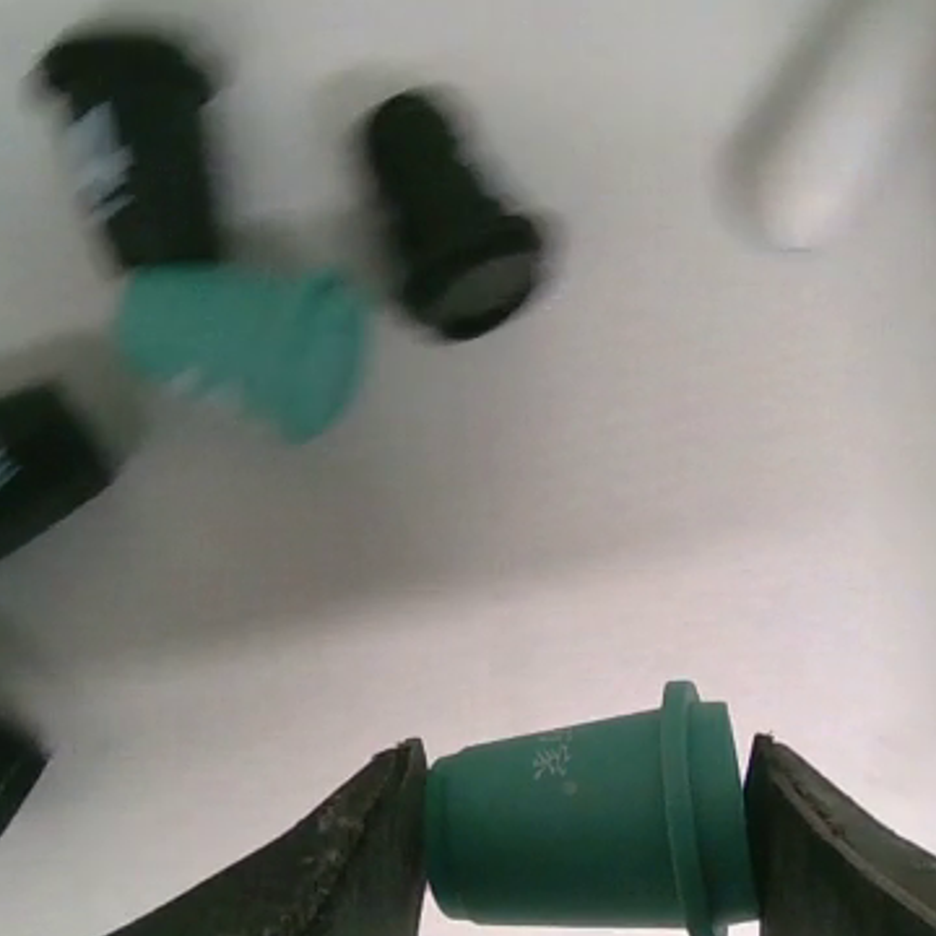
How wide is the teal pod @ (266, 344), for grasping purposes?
approx. 2.6 centimetres

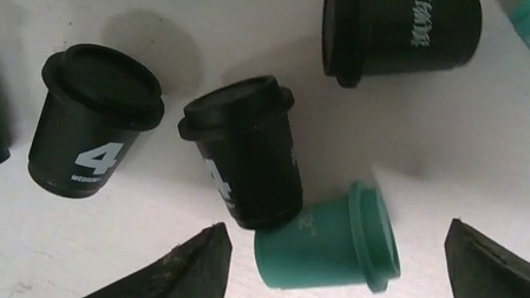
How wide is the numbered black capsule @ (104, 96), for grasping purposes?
approx. 2.9 centimetres

